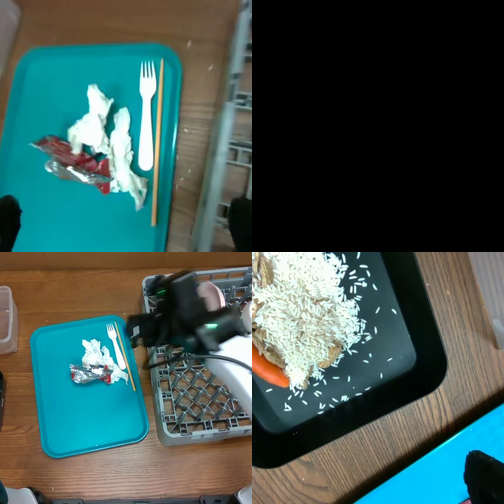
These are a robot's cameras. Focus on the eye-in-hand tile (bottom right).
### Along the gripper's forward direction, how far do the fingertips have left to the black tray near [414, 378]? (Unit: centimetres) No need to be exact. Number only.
13

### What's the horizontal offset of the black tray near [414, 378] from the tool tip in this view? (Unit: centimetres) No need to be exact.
5 right

